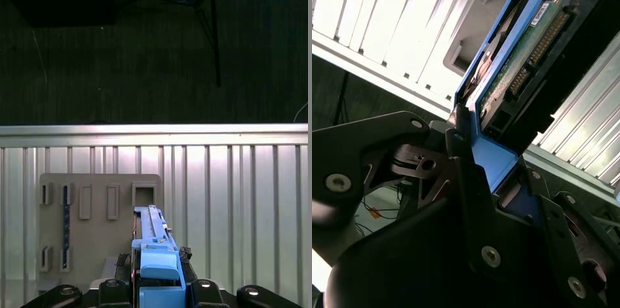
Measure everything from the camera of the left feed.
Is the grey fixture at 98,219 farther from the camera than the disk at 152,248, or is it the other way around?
The grey fixture.
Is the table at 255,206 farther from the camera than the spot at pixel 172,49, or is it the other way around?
The spot at pixel 172,49.
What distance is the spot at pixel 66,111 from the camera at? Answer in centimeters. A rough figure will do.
Roughly 123 centimeters.
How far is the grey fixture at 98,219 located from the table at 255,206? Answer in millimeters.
Roughly 270 millimeters.
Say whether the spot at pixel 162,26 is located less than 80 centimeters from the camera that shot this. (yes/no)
No.
